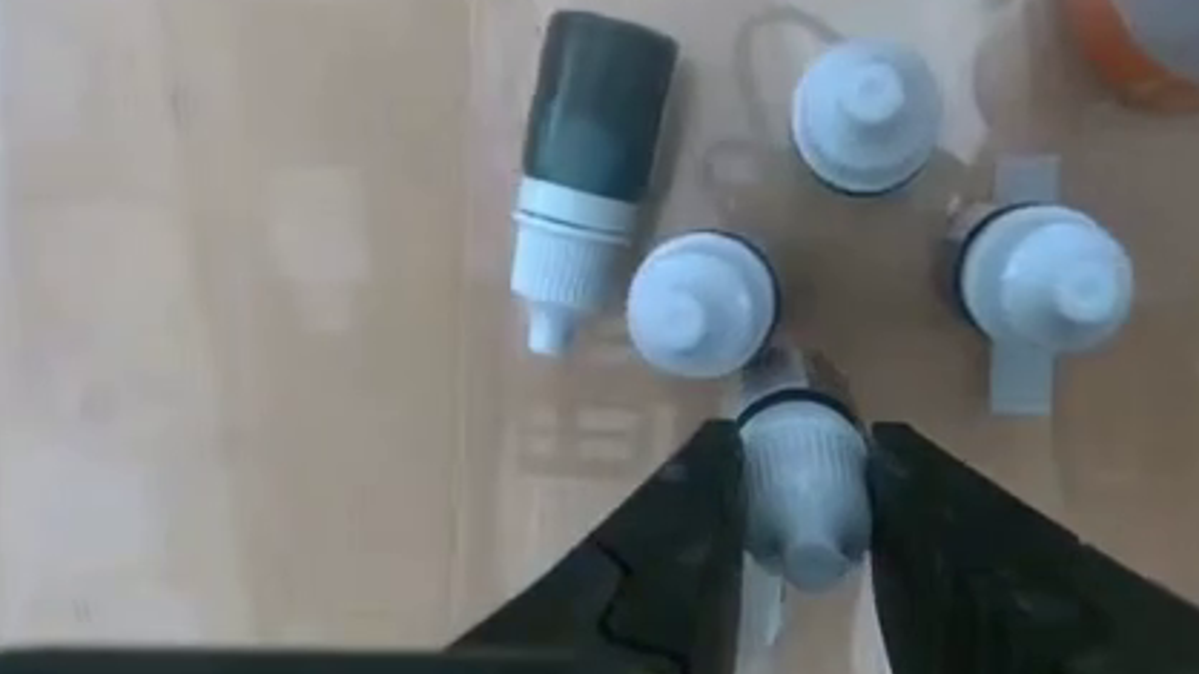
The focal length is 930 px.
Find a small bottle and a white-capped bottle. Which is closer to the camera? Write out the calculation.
Small bottle: pixel (606, 58), depth ≈ 12.8 cm
White-capped bottle: pixel (867, 93), depth ≈ 10.6 cm
Compare the depths: 10.6 < 12.8
Answer: white-capped bottle
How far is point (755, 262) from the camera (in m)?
0.12
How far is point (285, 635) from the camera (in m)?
0.17
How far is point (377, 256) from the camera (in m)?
0.16
